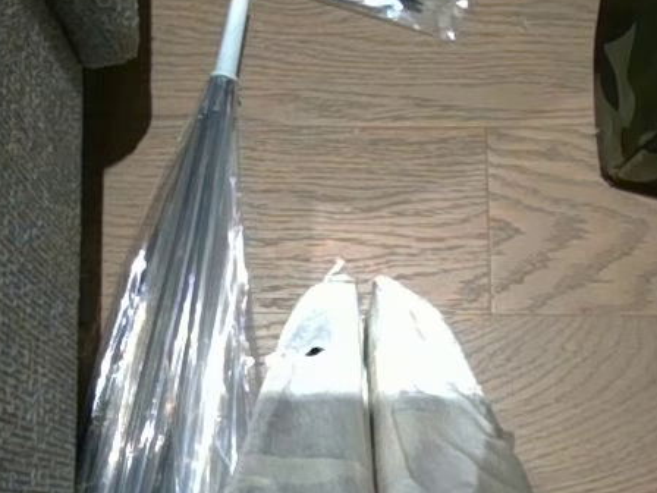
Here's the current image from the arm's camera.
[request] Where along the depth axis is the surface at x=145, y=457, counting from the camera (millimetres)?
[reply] Estimated at 574 millimetres.
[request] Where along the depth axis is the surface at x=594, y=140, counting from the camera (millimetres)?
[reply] Estimated at 690 millimetres.
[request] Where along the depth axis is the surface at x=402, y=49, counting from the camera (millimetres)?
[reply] Estimated at 700 millimetres.
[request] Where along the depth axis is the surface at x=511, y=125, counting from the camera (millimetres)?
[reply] Estimated at 690 millimetres.
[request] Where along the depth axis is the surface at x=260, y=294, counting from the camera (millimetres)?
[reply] Estimated at 656 millimetres.
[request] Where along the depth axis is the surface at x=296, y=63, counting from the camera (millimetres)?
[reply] Estimated at 696 millimetres.
